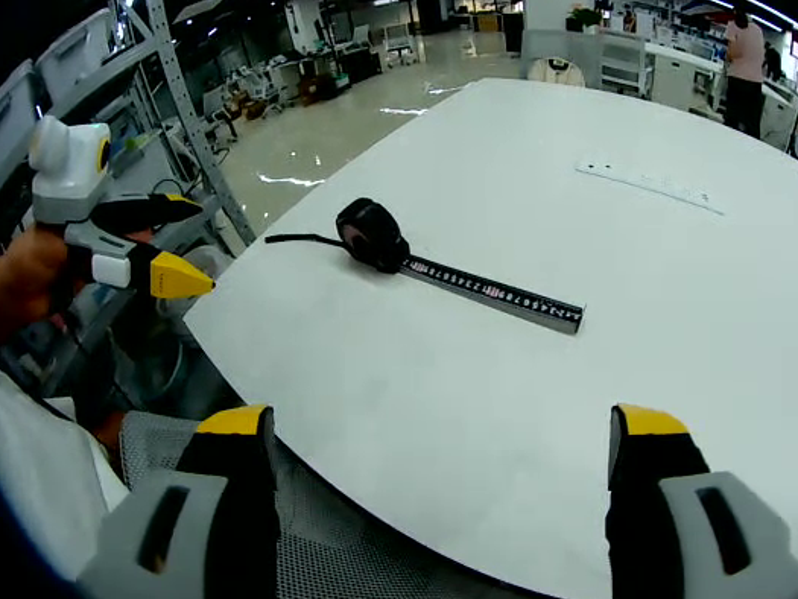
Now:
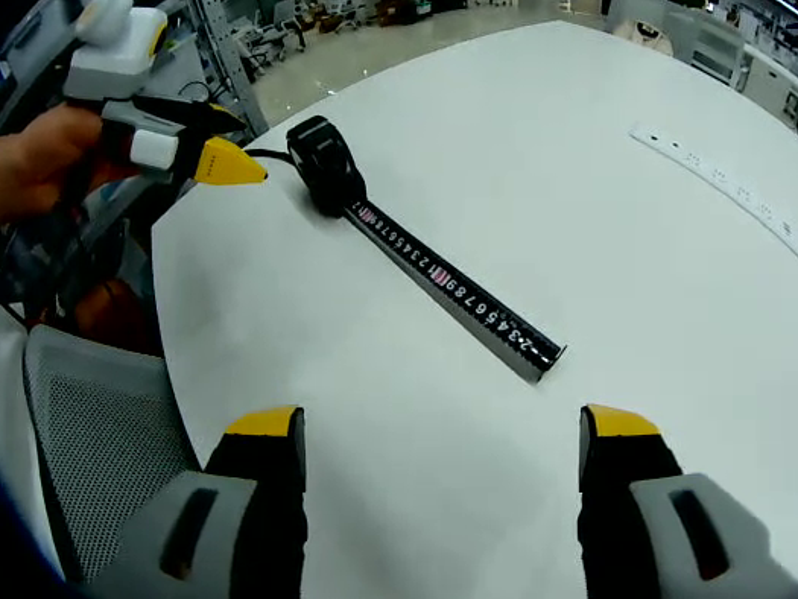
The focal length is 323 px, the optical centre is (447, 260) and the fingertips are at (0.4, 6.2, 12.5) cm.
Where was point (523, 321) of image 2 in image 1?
[554, 300]
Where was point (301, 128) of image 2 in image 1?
[354, 210]
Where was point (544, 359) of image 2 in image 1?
[575, 317]
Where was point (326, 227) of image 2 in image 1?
[385, 283]
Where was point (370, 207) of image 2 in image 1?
[418, 260]
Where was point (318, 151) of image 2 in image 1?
[368, 226]
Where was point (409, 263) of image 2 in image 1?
[467, 290]
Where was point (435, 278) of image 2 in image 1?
[490, 294]
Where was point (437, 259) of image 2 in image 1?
[485, 281]
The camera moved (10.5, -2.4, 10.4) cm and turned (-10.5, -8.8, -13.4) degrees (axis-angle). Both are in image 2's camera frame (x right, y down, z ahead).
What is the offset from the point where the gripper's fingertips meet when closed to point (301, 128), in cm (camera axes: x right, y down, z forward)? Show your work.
Match in image 1: (354, 210)
Lens distortion: too large to triangulate
Estimated depth ≈ 26.1 cm
Right of the camera ≈ -13.6 cm
Down from the camera ≈ -12.3 cm
From the fingertips = (right, down, depth) − fingertips = (-13.6, -12.3, 26.1) − (0.4, 6.2, 12.5) = (-14.0, -18.5, 13.6) cm
Between the fingers? no
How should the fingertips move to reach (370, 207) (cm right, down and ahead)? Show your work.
Match in image 1: (418, 260)
Lens distortion: small
Corrected for the turn = (418, 260) rotated by (10.5, 8.8, 13.4) degrees = (475, 200)
Disparity in x = 475 − 370 = 105 px
Pixels from centre = 475 − 447 = 28 px
Depth = (focal length × move right − pixels from centre × move ahead) / disparity = (323 × 10.5 − 28 × 10.4) / 105 = (3391.5 − 291.2) / 105 = 3100.3 / 105 = 29.5 cm
Right of the camera ≈ -7.3 cm
Down from the camera ≈ -4.9 cm
From the fingertips = (right, down, depth) − fingertips = (-7.3, -4.9, 29.5) − (0.4, 6.2, 12.5) = (-7.7, -11.1, 17.0) cm
Between the fingers? no
